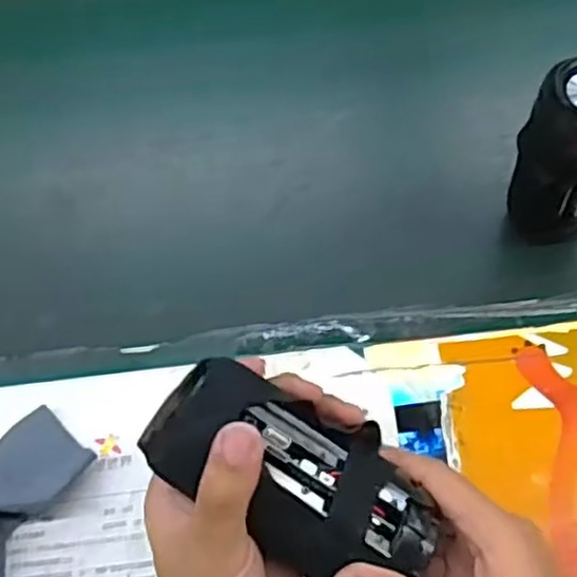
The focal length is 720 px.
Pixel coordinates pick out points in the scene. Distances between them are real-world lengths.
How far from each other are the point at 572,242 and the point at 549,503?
0.230m

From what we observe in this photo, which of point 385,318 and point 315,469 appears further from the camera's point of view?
point 385,318

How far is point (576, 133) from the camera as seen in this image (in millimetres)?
458

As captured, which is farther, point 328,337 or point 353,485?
point 328,337

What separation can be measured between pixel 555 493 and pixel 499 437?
0.154 feet

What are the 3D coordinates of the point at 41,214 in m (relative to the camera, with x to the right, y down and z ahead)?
(-0.222, -0.068, 0.670)

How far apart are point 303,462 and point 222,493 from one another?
4.4cm

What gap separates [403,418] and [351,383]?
4.4 centimetres

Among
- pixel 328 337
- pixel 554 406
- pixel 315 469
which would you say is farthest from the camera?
pixel 328 337

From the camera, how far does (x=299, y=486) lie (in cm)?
35.5

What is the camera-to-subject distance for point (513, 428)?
478 mm

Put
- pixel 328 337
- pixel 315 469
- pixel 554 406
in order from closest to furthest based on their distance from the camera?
pixel 315 469 < pixel 554 406 < pixel 328 337

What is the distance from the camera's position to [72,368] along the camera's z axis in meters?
0.531

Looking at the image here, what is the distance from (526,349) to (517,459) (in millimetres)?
80

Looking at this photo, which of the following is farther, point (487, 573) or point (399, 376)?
point (399, 376)

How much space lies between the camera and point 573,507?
450 millimetres

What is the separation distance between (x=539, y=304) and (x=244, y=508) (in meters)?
0.291

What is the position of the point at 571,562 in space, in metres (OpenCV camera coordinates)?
(0.170, 0.163, 0.438)

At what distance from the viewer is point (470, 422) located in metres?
0.483

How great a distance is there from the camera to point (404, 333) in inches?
20.80

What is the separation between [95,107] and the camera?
2.466 feet

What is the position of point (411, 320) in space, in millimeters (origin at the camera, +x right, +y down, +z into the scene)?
(92, 23, 530)

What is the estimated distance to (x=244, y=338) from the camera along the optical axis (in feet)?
1.751
